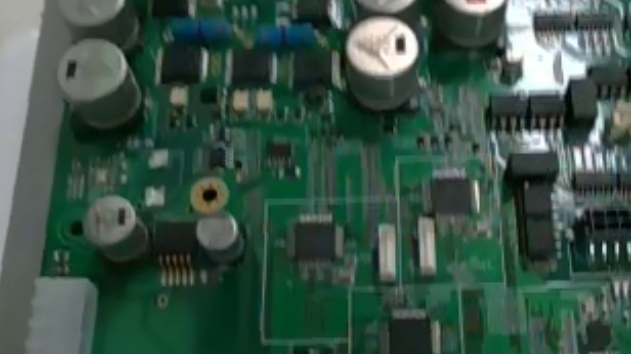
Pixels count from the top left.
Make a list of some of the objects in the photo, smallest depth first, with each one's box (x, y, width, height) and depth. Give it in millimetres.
- small black circuit board: [584, 319, 29, 35], 183 mm
- small black circuit board: [522, 217, 35, 45], 188 mm
- small black circuit board: [152, 219, 45, 37], 192 mm
- small black circuit board: [506, 149, 53, 33], 193 mm
- small black circuit board: [289, 217, 55, 47], 194 mm
- small black circuit board: [430, 172, 45, 45], 197 mm
- small black circuit board: [266, 139, 27, 25], 203 mm
- small black circuit board: [293, 47, 41, 43], 210 mm
- small black circuit board: [232, 49, 40, 39], 211 mm
- small black circuit board: [160, 43, 43, 43], 212 mm
- blue plastic part: [254, 23, 64, 26], 212 mm
- blue plastic part: [168, 18, 66, 29], 214 mm

